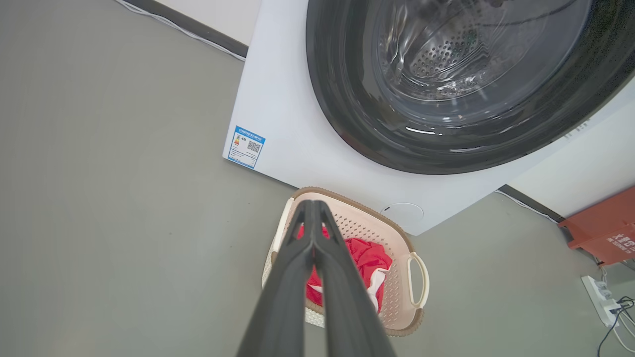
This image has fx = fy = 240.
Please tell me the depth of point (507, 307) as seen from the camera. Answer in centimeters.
Its depth is about 76.7 centimeters.

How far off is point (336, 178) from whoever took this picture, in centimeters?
I'd say 60.3 centimeters.

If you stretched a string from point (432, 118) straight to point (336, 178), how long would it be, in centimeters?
That's roughly 24.9 centimeters.

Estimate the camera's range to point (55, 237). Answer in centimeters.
Approximately 37.3 centimeters.

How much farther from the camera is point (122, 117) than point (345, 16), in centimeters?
19.4 centimeters farther.

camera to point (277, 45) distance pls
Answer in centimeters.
Close to 39.7 centimeters.

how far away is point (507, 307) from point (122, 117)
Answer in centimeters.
Somewhere around 122.5 centimeters.

